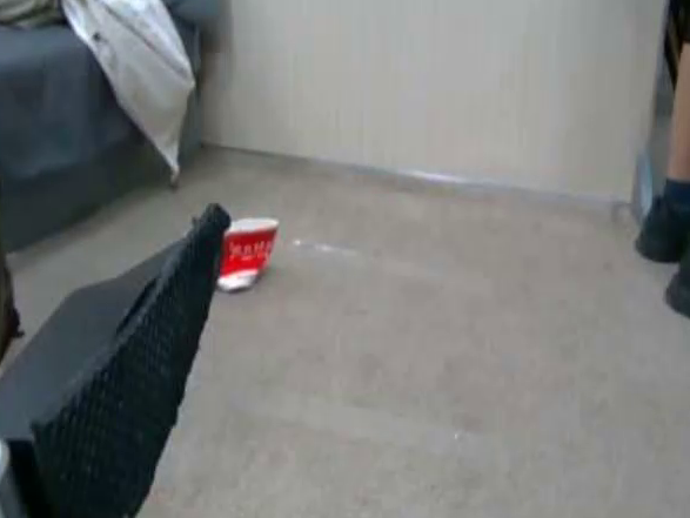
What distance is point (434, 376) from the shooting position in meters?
0.821

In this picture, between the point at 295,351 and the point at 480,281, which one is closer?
the point at 295,351

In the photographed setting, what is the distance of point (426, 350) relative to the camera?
0.872 metres

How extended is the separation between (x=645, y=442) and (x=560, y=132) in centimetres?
80.1

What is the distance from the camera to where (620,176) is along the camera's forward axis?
134.1cm

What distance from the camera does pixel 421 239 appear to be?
1199 millimetres

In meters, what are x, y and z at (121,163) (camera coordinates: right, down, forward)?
(-0.480, -0.156, 1.332)

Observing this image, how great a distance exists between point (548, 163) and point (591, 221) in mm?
180

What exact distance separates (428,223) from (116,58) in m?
0.685

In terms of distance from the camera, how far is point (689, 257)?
0.933 m

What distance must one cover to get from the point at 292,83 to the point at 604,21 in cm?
79.6

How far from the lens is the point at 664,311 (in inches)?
37.00

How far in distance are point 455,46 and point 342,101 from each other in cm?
31.6

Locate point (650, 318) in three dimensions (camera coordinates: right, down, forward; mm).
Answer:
(525, 79, 927)

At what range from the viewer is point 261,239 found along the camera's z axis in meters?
1.040

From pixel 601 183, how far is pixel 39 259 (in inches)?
48.06

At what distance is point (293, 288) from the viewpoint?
1.037 meters

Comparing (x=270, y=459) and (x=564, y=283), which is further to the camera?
(x=564, y=283)

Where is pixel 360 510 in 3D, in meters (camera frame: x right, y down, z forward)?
(0.018, 0.206, 0.632)

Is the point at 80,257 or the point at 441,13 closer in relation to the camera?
the point at 80,257

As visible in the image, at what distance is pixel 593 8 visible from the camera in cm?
126.6

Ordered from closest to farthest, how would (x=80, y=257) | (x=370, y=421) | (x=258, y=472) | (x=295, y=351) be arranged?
1. (x=258, y=472)
2. (x=370, y=421)
3. (x=295, y=351)
4. (x=80, y=257)

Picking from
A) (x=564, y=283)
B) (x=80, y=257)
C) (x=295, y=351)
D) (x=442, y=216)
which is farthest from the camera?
(x=442, y=216)
